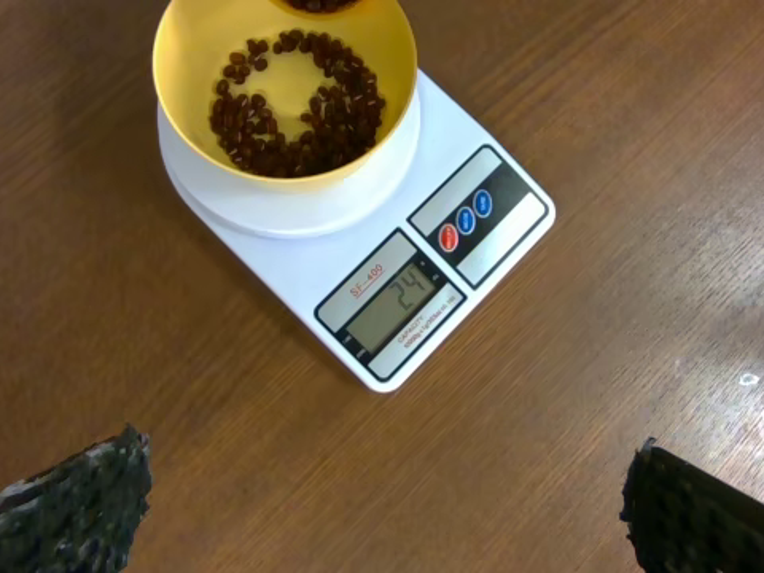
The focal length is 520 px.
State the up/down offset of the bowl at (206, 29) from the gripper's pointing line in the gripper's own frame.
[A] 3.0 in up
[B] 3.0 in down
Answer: A
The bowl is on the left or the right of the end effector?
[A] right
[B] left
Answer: B
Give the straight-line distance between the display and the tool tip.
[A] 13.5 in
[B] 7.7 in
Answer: B
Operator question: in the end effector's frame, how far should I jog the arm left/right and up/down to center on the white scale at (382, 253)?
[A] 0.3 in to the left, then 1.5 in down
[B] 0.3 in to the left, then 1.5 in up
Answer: A
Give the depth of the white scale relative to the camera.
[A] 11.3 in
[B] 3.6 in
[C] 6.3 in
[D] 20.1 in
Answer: A
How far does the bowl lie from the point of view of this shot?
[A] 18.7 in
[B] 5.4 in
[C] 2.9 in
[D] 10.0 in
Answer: D
